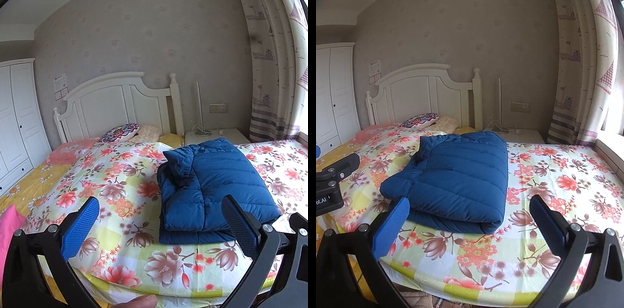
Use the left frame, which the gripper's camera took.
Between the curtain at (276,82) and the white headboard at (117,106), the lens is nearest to the curtain.
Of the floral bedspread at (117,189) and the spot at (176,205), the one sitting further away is the floral bedspread at (117,189).
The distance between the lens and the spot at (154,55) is 1.11 m.
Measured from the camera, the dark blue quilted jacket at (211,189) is 0.25 m away.
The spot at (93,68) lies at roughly 1.26 m from the camera.
